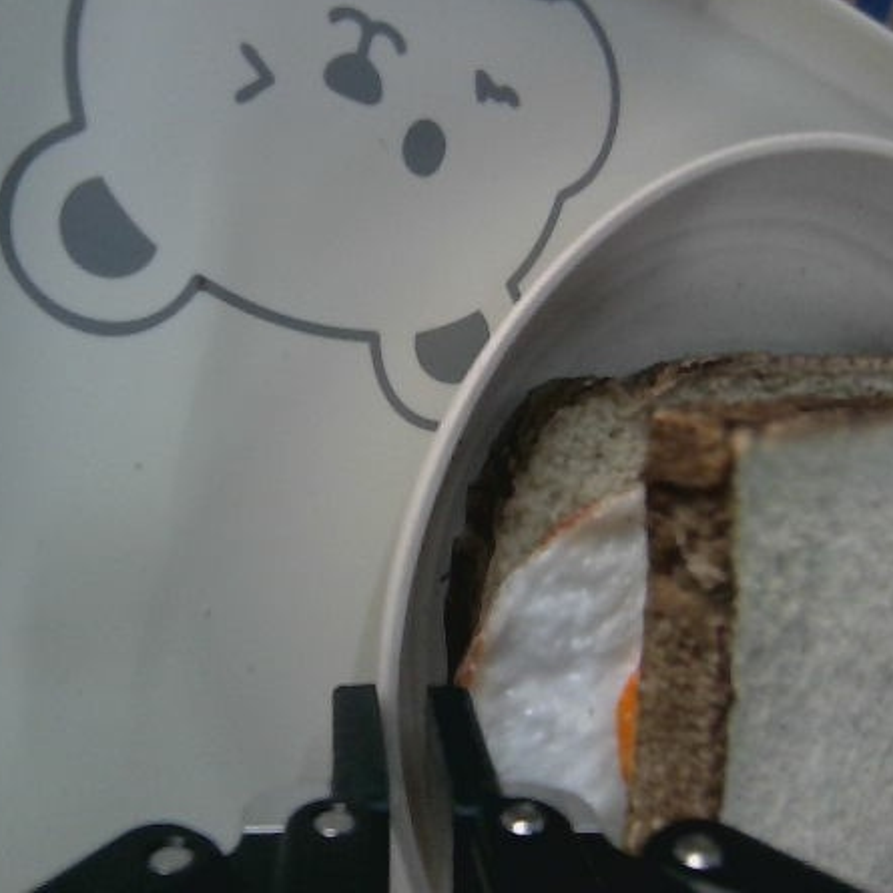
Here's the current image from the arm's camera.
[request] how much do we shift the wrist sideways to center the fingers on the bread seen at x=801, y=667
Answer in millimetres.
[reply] 70 mm to the right, roughly.
